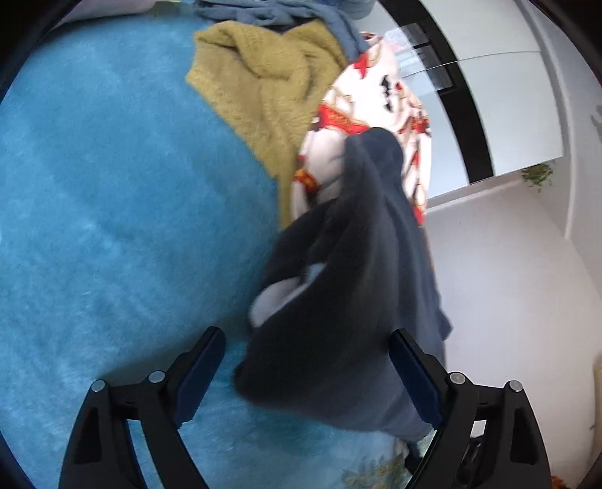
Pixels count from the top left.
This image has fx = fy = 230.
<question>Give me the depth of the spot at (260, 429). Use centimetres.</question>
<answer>10.8 centimetres.</answer>
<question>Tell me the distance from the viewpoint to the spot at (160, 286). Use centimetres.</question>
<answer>9.5 centimetres.</answer>
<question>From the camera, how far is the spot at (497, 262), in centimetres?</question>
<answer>197.0 centimetres.</answer>
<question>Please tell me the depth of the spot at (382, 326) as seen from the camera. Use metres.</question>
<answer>0.106 metres.</answer>
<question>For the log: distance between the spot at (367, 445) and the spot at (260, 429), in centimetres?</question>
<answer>15.9 centimetres.</answer>
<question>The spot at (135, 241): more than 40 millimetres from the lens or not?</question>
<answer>Yes.</answer>
